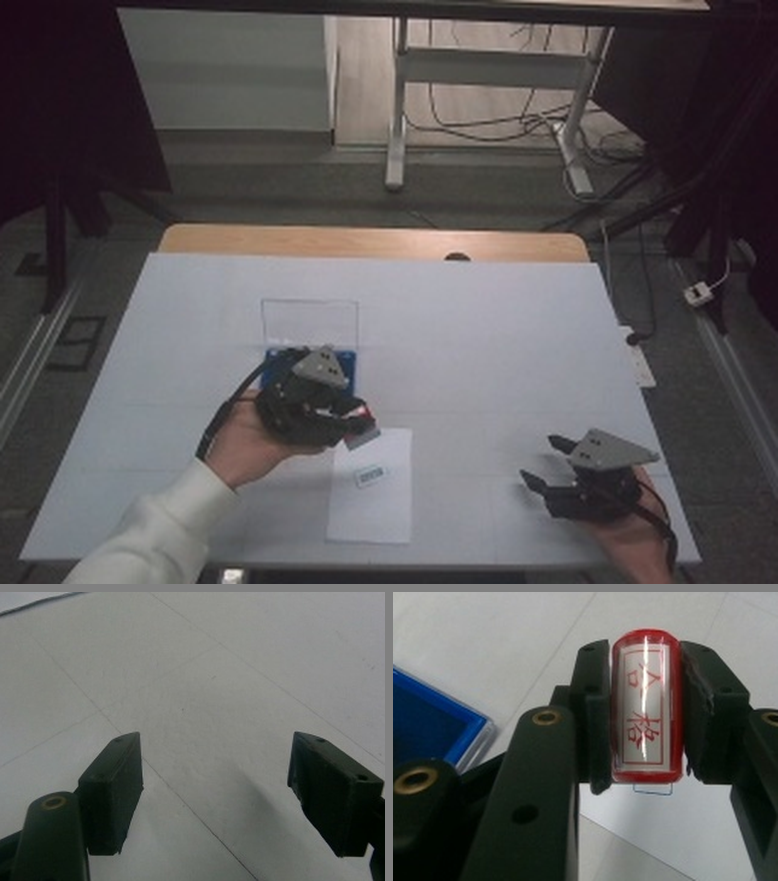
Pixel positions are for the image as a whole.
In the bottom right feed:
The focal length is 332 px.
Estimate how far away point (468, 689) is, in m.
0.217
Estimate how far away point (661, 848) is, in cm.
19.2
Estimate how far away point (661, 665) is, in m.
0.103
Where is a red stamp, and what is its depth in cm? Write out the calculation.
Position in the image: (645, 707)
Edges: (646, 629), (646, 783)
Size in pixels = 783 - 629 = 154 px
Real size ≈ 4.8 cm
Depth = focal length × real size / size in pixels = 332 × 4.8 / 154 = 10.3 cm
